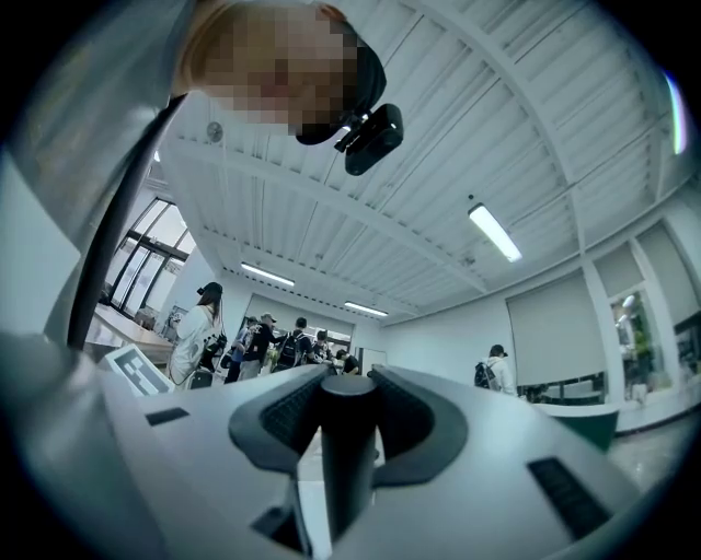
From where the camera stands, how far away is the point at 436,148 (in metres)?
1.19

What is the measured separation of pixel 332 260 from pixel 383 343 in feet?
12.21

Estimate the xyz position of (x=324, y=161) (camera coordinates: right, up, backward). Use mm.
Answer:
(-273, 1272, -1494)

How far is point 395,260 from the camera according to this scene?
2806 millimetres

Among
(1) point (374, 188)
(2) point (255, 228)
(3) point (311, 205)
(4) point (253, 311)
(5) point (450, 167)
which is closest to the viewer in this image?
(5) point (450, 167)

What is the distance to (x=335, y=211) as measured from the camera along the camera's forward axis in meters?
2.09

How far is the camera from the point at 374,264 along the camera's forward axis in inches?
117.67

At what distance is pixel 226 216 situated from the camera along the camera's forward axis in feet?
7.70

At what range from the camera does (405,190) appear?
166.1cm

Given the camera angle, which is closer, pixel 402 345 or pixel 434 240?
pixel 434 240

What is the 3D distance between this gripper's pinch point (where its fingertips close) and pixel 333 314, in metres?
5.18

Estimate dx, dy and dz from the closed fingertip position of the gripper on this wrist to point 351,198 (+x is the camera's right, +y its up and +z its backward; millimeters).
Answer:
(8, 1053, -1730)

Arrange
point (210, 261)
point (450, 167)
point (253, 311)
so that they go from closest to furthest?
point (450, 167) → point (210, 261) → point (253, 311)

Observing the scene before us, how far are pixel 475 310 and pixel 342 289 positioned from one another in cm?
304.3

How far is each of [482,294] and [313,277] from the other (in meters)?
3.60

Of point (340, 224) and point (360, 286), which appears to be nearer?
point (340, 224)

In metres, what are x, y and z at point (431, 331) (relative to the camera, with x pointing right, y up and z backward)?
(2.084, -1.287, -3.976)

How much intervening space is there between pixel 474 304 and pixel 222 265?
653.9 cm

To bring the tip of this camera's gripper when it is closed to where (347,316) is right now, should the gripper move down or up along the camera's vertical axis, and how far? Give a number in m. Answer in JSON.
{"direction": "down", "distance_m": 1.055}

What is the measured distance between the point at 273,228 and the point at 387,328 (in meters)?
4.79

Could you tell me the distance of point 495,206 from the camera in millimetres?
1501

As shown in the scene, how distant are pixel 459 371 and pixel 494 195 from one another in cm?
330.9

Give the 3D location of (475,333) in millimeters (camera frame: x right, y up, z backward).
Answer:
(2614, -1056, -2908)

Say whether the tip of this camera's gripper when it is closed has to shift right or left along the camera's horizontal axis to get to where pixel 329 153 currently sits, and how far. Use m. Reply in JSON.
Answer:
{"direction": "left", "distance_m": 0.213}

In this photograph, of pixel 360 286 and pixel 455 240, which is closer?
pixel 455 240

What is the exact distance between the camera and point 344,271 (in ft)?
11.08

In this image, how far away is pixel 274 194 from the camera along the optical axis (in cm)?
193.4
